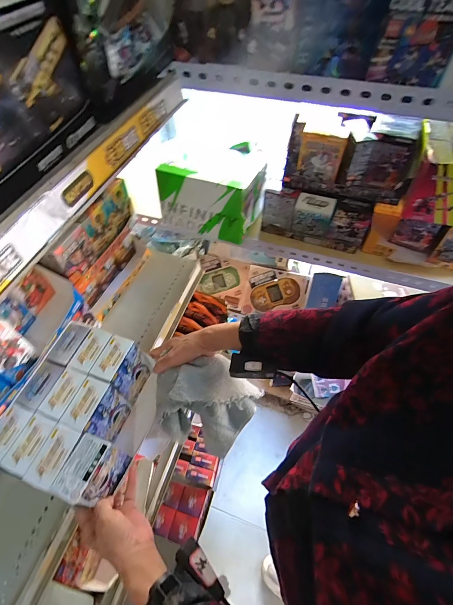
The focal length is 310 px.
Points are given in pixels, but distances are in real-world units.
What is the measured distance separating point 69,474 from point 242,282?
2.113ft

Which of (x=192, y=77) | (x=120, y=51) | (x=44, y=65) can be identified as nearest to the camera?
(x=44, y=65)

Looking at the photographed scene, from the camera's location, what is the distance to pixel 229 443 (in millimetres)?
524

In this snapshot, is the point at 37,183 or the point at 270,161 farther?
the point at 270,161

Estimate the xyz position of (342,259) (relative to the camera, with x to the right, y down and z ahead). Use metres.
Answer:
(0.237, -0.087, 0.629)

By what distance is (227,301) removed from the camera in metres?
0.925

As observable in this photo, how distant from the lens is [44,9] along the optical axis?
26.7 cm

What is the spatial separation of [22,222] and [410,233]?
2.235ft

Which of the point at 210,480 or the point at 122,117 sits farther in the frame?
the point at 210,480

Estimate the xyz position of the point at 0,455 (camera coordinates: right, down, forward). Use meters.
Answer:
(-0.292, 0.197, 0.397)

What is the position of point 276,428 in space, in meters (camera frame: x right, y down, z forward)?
(0.208, 0.523, 1.279)

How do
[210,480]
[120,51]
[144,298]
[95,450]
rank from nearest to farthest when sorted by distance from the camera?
[120,51], [95,450], [144,298], [210,480]

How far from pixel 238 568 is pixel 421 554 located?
3.711 feet

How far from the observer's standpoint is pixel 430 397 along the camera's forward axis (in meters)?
0.229

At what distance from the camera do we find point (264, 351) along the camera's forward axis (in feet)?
1.470

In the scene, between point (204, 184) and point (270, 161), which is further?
point (270, 161)

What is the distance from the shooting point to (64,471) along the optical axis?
0.379 m

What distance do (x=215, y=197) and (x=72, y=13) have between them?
0.325 metres

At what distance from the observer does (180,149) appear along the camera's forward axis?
870mm

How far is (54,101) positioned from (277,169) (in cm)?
54.9

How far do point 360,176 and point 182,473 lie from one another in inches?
33.84

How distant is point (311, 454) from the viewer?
0.342 meters

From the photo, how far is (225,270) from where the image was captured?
3.123ft
